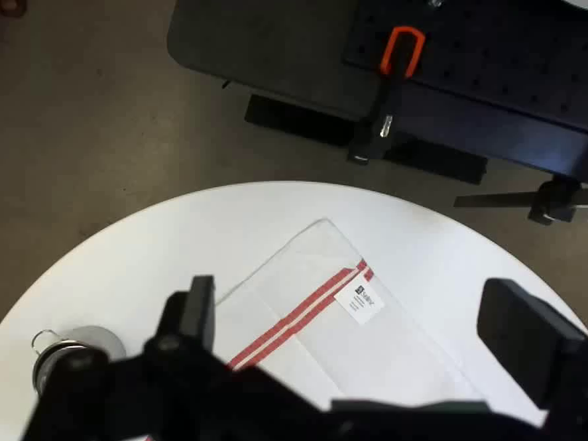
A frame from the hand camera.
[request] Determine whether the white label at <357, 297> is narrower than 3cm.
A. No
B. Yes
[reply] A
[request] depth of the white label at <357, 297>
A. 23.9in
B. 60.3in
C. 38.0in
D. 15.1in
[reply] A
